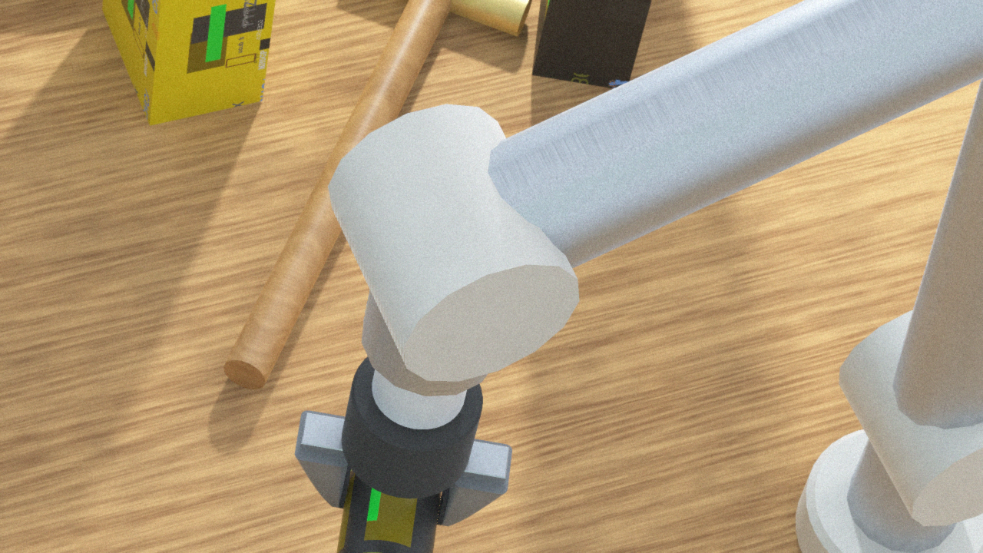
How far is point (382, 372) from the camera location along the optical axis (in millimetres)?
1425

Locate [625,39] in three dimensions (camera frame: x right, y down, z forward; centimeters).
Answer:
(7.9, -13.9, 193.4)

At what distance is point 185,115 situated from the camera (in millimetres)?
1912

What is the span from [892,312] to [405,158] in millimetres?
608

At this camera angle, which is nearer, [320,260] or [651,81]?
[651,81]

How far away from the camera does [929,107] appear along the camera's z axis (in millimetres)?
1999

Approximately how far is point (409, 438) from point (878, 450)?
344 mm

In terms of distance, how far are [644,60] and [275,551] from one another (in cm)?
41.8

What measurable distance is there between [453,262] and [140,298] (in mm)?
532

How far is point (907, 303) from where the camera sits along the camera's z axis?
1910 millimetres

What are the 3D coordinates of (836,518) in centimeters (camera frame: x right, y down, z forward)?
(18.6, 13.0, 177.5)

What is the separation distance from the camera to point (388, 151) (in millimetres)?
1368

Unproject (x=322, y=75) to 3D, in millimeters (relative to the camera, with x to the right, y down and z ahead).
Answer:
(-100, -119, 1948)

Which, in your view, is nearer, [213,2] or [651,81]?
[651,81]

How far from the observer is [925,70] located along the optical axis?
1366 mm

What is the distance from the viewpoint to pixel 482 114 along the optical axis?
1.390 meters

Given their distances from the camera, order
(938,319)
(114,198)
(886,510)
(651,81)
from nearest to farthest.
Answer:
1. (651,81)
2. (938,319)
3. (886,510)
4. (114,198)

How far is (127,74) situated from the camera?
1.928 metres

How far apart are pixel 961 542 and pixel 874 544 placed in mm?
49

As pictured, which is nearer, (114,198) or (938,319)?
(938,319)

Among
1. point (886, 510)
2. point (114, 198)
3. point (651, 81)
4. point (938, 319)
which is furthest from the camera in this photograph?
point (114, 198)

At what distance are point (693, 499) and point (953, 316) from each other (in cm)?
26.8

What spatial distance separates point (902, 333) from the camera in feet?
5.566
